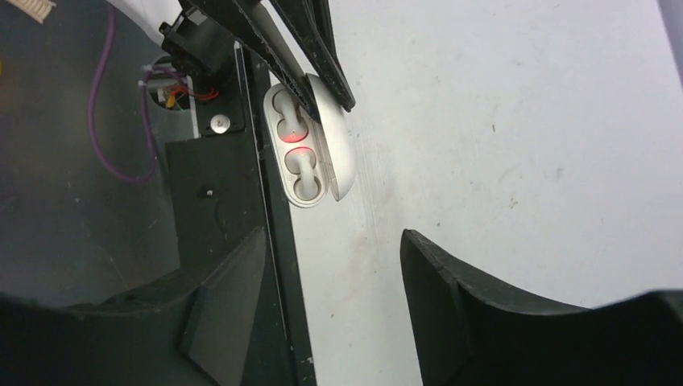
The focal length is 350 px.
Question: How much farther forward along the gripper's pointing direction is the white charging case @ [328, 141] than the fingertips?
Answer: about 43 mm

